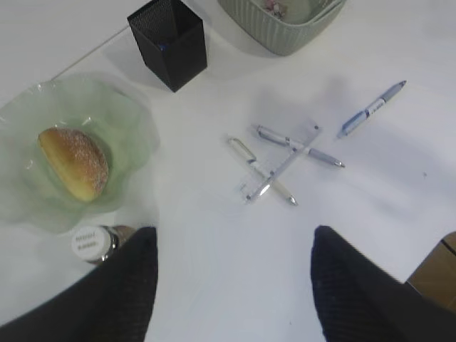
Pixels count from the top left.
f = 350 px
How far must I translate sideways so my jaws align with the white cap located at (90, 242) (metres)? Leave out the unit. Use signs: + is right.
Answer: -0.128
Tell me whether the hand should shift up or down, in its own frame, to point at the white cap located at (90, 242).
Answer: down
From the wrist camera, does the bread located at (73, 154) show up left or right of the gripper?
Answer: left
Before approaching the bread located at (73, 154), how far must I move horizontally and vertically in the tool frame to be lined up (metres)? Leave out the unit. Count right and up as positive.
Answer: -0.202, -0.084
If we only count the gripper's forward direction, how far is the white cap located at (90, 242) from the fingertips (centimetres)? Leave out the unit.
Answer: 16.8
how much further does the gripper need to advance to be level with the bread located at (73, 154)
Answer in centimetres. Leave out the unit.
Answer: 32.0
